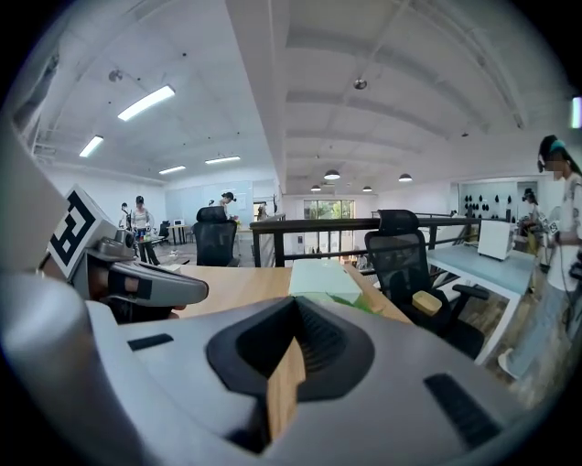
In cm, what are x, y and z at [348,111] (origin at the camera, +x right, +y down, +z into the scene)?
(139.6, -302.4, 257.4)

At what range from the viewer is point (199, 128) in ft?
10.062

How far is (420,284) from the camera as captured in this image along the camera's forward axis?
2.095 ft

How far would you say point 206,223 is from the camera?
4.625ft

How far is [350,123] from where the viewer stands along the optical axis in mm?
3022

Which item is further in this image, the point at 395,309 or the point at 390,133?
the point at 390,133

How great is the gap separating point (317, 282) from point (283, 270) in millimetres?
305

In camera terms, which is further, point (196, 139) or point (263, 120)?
point (196, 139)

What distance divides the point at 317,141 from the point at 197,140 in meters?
4.114

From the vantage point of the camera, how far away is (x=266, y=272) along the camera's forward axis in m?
0.726

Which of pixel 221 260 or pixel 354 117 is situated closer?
pixel 221 260

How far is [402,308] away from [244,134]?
529.7 cm

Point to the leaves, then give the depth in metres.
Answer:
[367, 304], 0.407 metres

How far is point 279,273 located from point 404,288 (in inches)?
29.00

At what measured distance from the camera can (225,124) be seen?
313.9cm

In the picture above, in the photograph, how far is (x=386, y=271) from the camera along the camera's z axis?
67.8 cm

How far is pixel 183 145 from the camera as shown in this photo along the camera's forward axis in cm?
365.3

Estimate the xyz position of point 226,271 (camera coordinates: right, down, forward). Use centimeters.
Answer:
(-36.9, 22.0, 73.6)
